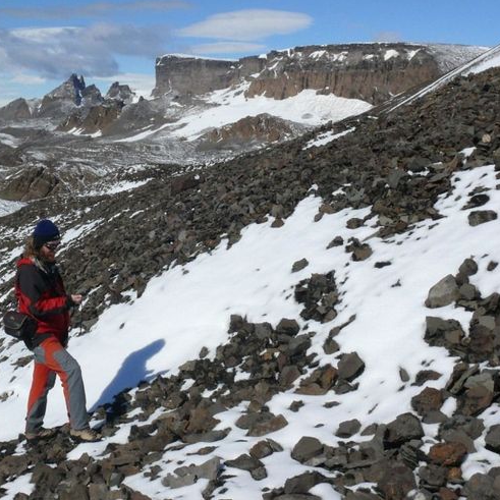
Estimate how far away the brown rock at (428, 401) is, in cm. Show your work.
Edge pixels: (411, 400), (445, 400)
True span ≈ 34.0 cm
Apparent span = 445 − 411 = 34 px
Focal length ≈ 570 px
Depth = focal length × true span / apparent span = 570 × 34.0 / 34 = 570.0 cm
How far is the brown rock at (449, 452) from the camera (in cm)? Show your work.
Edge pixels: (427, 454), (466, 454)
True span ≈ 33.8 cm
Apparent span = 466 − 427 = 39 px
Depth = focal length × true span / apparent span = 570 × 33.8 / 39 = 494.0 cm
